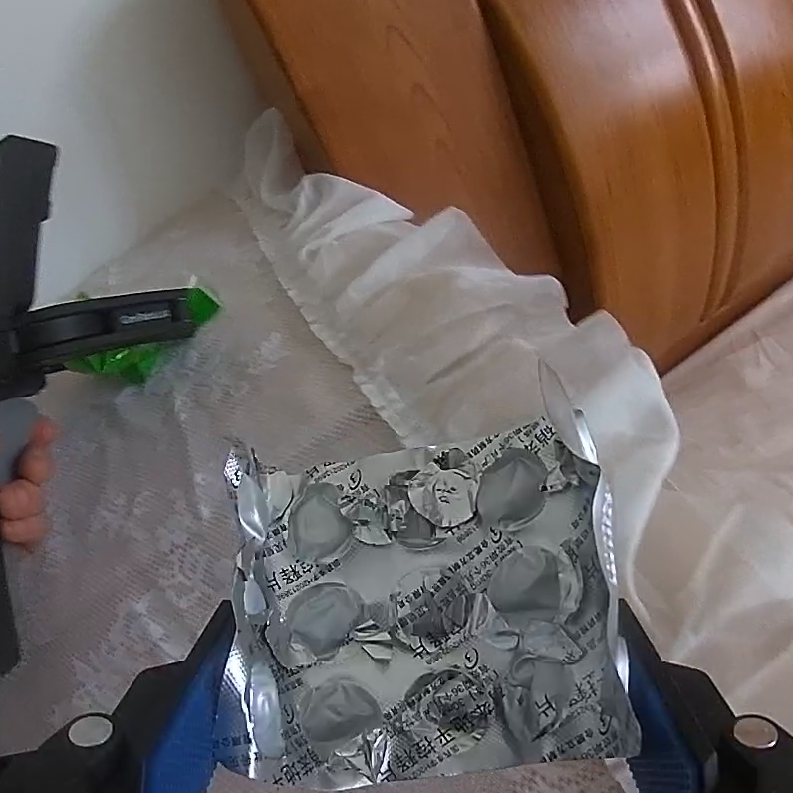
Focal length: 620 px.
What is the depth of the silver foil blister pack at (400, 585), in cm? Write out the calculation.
True size ≈ 6.8 cm
Opposite edges: (234, 604), (613, 561)
Size in pixels = √((613 - 234)² + (604 - 561)²) = 381 px
Distance from the camera = focal length · true size / size in pixels = 620 · 6.8 / 381 = 11.1 cm
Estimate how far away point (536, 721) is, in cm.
9.5
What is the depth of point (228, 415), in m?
0.264
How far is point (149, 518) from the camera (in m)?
0.246
